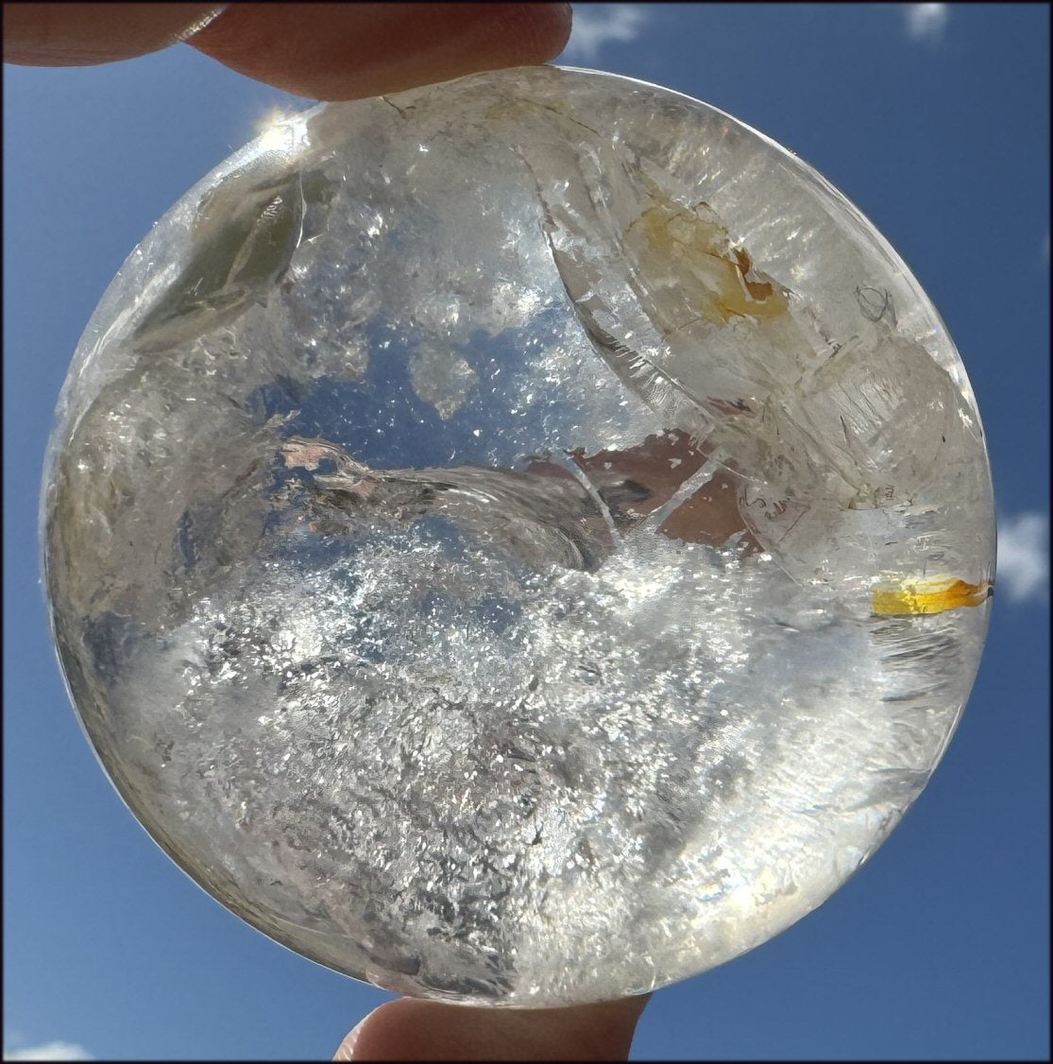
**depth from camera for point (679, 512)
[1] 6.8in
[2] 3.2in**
2

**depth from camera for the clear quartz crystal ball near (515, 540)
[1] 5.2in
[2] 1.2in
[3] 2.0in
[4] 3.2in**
4

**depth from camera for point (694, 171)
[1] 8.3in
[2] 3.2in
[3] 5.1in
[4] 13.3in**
2

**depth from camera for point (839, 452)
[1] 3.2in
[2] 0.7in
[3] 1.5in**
1

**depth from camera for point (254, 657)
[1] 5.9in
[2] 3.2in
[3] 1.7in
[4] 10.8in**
2

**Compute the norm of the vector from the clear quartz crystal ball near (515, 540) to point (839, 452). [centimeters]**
2.1cm

